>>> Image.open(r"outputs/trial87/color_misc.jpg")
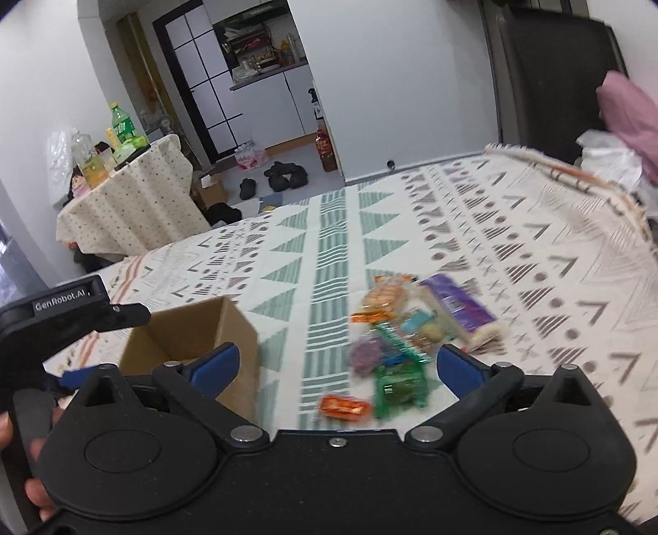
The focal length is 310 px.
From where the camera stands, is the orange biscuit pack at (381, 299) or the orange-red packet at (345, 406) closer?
orange-red packet
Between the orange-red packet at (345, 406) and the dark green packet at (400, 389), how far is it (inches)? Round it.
2
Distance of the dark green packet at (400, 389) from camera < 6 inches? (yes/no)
No.
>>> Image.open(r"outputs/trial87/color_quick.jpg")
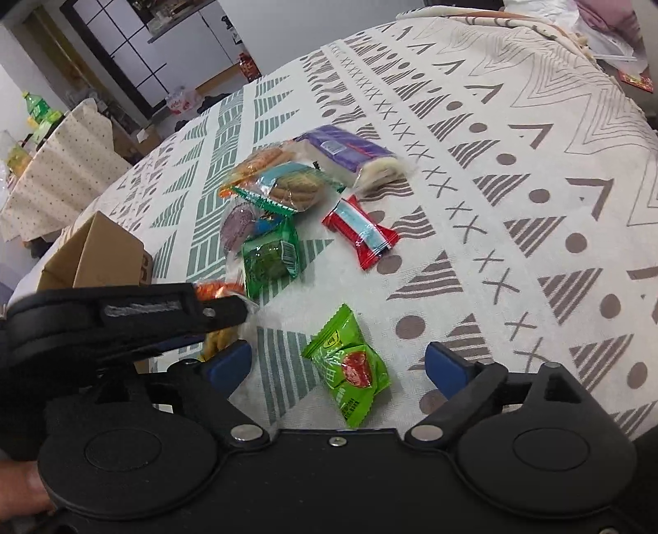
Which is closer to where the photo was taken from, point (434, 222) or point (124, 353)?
point (124, 353)
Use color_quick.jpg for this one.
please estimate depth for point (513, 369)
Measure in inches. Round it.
6
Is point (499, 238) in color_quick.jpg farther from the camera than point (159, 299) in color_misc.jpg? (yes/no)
No.
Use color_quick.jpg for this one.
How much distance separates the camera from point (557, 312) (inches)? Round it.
6
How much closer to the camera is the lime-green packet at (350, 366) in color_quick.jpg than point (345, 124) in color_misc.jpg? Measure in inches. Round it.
52
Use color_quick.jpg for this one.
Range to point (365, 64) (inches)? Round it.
15
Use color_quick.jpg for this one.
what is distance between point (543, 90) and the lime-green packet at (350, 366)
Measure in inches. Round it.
12
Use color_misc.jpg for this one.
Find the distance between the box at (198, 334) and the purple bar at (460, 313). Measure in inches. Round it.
13
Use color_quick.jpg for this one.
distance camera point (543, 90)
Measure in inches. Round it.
9
